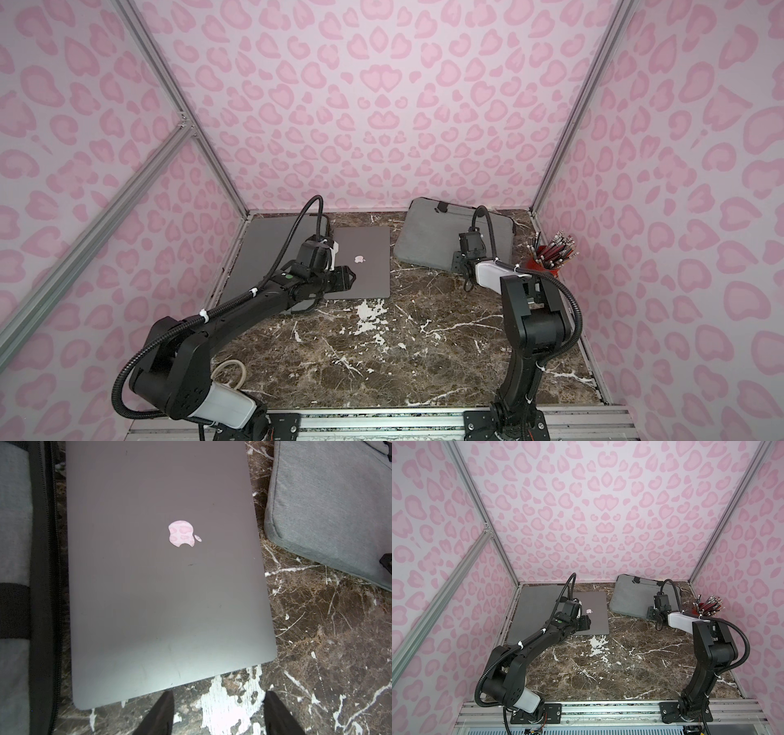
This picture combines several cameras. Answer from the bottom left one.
aligned with the flat grey laptop at (148, 590) within 0.029 m? (Y/N) N
Say the depth of the flat grey laptop at (148, 590). Report lengths in m. Reply in plain English. Approximately 0.183 m.
